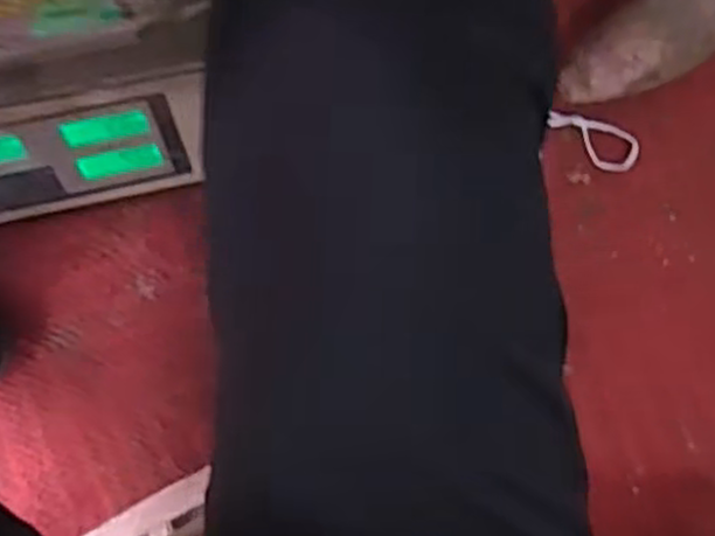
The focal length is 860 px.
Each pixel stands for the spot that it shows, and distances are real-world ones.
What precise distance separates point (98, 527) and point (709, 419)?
19.45 inches

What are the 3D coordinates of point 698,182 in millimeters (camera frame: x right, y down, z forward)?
(279, -70, 675)

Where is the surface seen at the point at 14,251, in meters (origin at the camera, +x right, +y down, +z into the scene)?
(-0.251, -0.013, 0.661)

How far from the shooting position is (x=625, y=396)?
0.695m

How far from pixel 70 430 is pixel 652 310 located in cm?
46.9

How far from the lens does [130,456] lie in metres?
0.690

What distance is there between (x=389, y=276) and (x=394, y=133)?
4.7cm

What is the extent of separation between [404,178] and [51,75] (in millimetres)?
362

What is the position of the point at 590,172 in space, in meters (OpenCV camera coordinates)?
(0.189, -0.077, 0.674)

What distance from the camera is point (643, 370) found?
0.694 meters

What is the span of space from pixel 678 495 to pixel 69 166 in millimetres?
537

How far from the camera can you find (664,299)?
68.9 centimetres

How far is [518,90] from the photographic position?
26.6 centimetres

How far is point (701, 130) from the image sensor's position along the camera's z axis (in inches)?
26.15

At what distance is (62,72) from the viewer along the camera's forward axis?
56.0 cm

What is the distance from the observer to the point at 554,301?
0.289m

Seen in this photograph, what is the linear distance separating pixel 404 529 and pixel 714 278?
19.29 inches

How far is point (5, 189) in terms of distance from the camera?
62.9 centimetres
